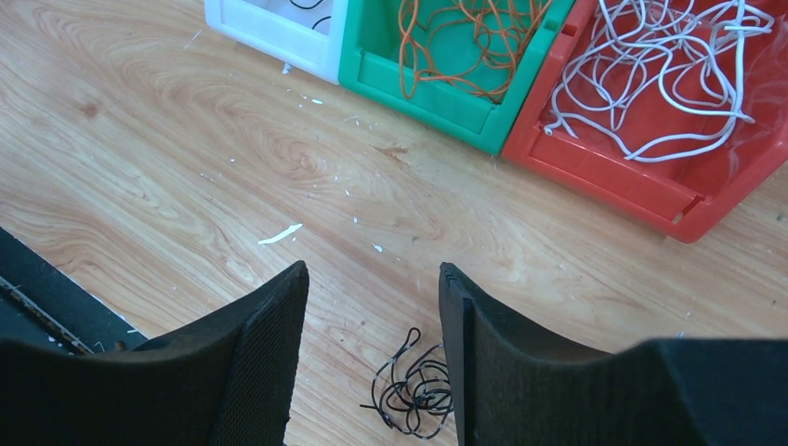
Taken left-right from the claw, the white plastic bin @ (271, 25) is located 0.08 m to the left.
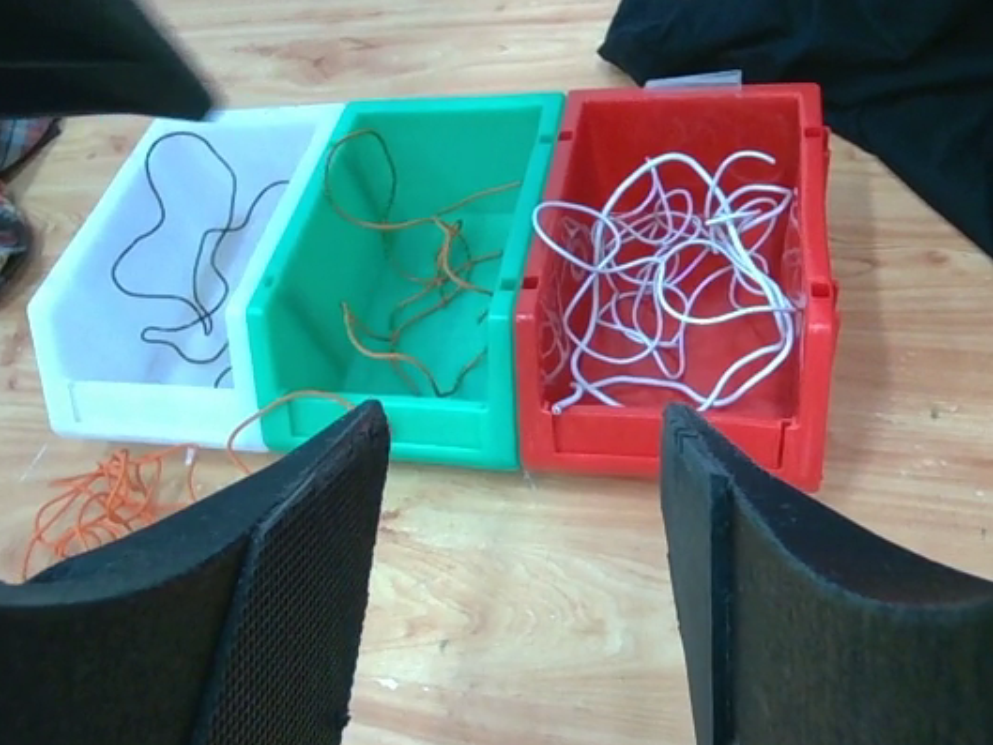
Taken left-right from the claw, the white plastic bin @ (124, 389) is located 0.20 m to the left.
